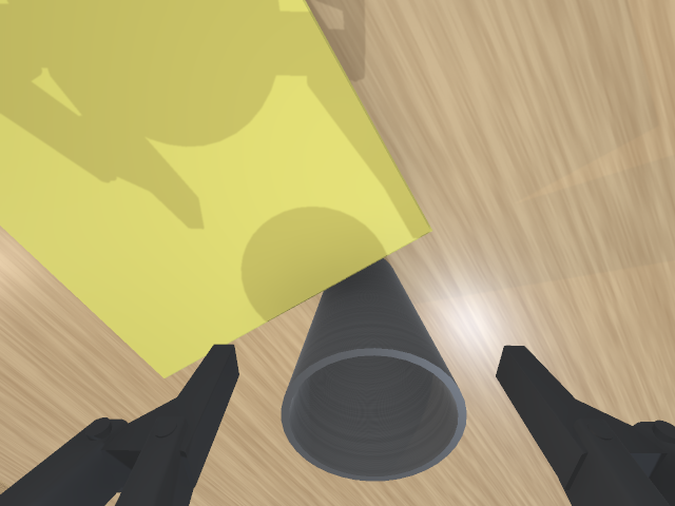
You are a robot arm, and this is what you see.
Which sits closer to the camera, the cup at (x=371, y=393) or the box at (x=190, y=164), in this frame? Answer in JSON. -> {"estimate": "box"}
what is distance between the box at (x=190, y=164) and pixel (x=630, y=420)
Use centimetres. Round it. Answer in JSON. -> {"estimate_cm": 36}
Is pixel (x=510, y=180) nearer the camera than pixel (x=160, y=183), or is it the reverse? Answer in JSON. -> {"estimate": "pixel (x=160, y=183)"}
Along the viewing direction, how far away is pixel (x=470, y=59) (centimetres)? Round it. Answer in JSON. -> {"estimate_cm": 16}
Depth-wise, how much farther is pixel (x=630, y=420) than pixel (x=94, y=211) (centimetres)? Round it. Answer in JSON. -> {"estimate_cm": 11}
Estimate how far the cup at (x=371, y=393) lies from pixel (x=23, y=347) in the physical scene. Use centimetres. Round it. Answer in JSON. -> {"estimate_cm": 28}
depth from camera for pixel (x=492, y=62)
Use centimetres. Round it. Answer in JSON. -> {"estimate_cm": 16}
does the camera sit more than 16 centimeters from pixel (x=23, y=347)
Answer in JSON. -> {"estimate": true}
